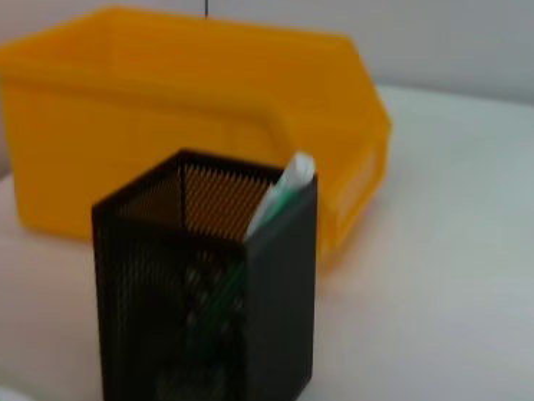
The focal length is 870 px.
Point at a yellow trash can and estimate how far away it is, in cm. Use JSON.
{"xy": [115, 89], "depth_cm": 48.5}
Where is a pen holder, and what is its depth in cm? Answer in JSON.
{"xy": [204, 308], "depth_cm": 34.6}
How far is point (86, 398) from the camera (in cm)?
40.6
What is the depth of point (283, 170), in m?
0.393
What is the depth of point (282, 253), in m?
0.364
